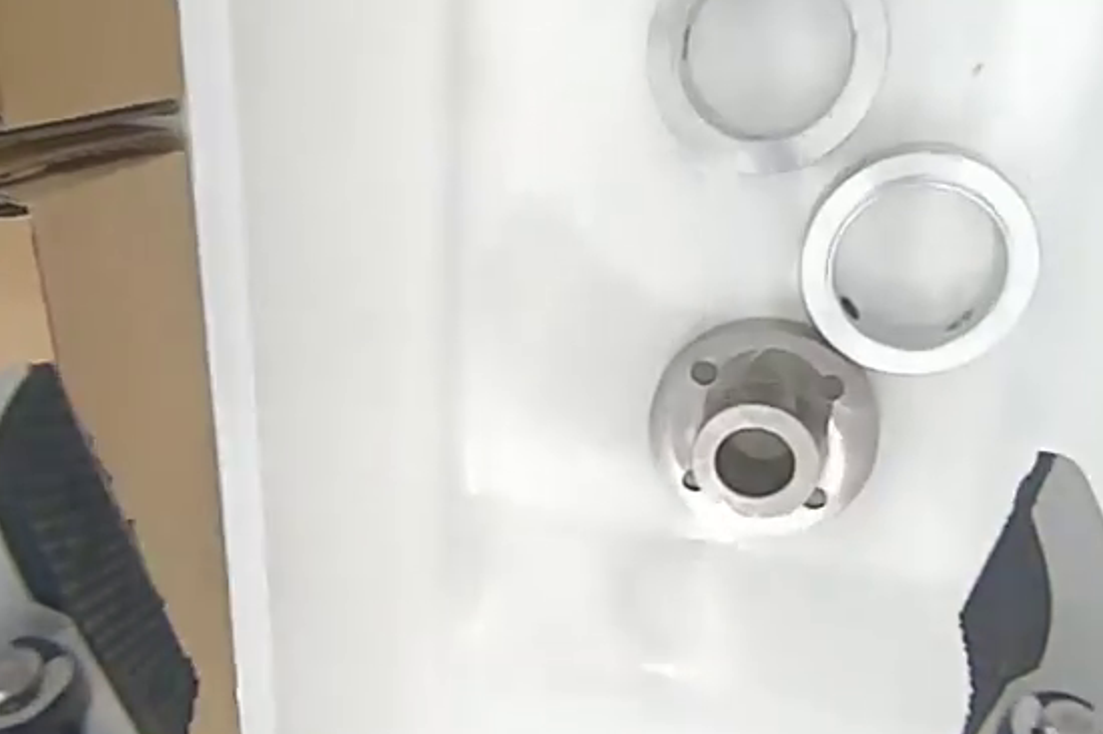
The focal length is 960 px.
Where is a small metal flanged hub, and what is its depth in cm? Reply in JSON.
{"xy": [761, 426], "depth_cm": 22.0}
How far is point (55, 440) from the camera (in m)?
0.100
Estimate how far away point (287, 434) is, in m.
0.288
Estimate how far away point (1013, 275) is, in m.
0.203
